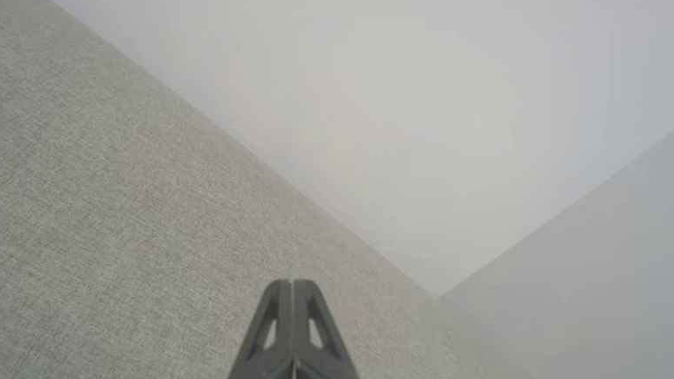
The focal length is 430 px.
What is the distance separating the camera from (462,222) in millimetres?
772

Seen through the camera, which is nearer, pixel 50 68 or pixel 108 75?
pixel 50 68

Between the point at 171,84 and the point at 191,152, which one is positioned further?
the point at 171,84

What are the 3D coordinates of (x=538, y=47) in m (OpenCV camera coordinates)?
(0.280, -0.197, 0.636)

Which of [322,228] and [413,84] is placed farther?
[413,84]

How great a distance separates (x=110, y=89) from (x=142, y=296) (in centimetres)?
19.8

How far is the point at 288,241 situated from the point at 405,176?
15.76 inches

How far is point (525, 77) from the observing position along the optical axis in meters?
0.655

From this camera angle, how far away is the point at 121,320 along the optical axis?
19.7 cm

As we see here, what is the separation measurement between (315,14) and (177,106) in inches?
10.71

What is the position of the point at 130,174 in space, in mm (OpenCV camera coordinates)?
(-136, -10, 275)

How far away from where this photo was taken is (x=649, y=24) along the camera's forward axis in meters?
0.628

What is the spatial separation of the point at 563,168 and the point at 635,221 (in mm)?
234

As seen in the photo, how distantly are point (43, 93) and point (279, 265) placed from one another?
0.199 metres

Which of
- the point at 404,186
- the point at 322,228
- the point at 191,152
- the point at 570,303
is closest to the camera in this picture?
the point at 191,152

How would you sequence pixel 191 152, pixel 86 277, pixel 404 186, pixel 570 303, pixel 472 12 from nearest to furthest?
pixel 86 277 → pixel 191 152 → pixel 472 12 → pixel 404 186 → pixel 570 303

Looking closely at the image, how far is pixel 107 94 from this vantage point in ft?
1.067

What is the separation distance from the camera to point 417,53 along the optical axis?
62.9cm

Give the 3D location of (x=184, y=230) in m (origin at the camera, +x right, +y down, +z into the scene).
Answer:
(-0.099, 0.027, 0.271)

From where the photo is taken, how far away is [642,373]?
3.362 ft

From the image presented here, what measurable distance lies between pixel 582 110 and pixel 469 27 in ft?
0.738

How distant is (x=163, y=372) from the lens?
19.6 cm

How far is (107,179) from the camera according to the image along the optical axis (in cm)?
25.5
